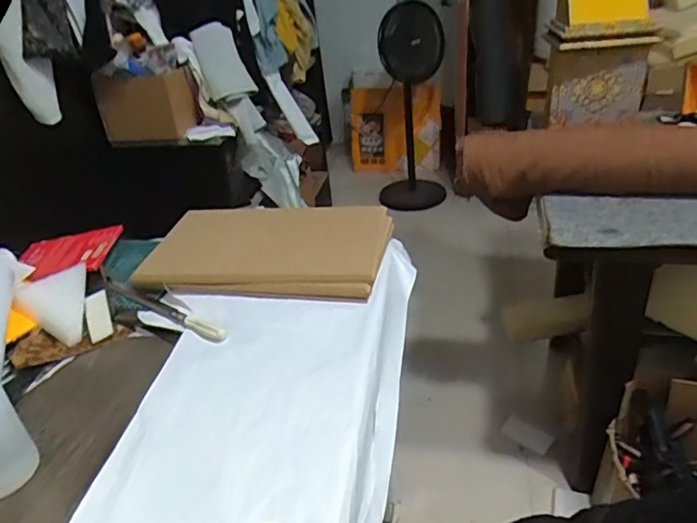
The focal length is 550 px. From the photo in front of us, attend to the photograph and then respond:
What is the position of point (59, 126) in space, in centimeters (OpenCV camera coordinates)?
(-64.2, -30.0, 122.2)

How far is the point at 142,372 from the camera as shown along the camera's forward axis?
746 millimetres

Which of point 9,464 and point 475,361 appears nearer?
point 9,464

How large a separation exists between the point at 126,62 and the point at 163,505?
106.7cm

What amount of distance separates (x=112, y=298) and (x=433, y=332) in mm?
1313

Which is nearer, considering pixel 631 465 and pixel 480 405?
pixel 631 465

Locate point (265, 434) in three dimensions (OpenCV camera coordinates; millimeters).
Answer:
(-94, 198, 624)

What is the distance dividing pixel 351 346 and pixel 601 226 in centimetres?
47.3

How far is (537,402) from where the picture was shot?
61.36 inches

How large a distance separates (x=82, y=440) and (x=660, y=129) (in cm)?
101.3

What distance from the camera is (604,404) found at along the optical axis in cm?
128.4

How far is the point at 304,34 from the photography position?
1.709 metres

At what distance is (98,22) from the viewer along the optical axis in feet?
4.188

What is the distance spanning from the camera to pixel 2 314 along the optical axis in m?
0.786

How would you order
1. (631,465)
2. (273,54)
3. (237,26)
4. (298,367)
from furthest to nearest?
(273,54) → (237,26) → (631,465) → (298,367)

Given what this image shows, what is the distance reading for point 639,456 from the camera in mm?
1076

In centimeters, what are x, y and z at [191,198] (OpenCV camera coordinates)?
(-41.9, -16.8, 146.2)

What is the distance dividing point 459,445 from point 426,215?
1.258 m

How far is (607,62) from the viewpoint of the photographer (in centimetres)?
117.8

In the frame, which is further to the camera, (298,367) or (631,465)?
(631,465)

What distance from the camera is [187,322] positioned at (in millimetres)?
808

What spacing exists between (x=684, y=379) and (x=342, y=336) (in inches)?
29.36

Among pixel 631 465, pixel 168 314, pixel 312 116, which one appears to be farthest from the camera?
pixel 312 116
